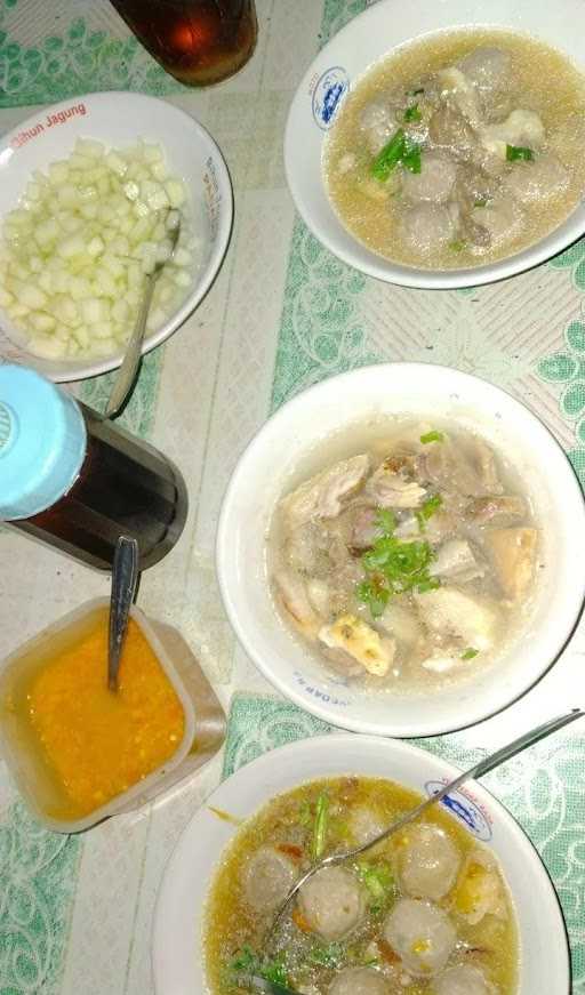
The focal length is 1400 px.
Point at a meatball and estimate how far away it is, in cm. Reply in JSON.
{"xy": [333, 903], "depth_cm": 66.3}
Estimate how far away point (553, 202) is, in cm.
69.3
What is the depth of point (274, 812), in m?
0.69
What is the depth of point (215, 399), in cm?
76.1
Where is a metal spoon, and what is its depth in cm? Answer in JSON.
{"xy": [137, 336], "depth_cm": 72.6}
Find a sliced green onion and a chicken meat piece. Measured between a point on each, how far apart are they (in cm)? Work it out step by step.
Sliced green onion: at (320, 826), depth: about 67.7 cm
Chicken meat piece: at (326, 491), depth: about 68.2 cm
Gap across the image: about 16.2 cm
Depth gap = 68.2 - 67.7 = 0.5 cm
Straight-line distance = sqrt(gap across the image^2 + depth gap^2) = sqrt(16.2^2 + 0.5^2) = 16.2 cm
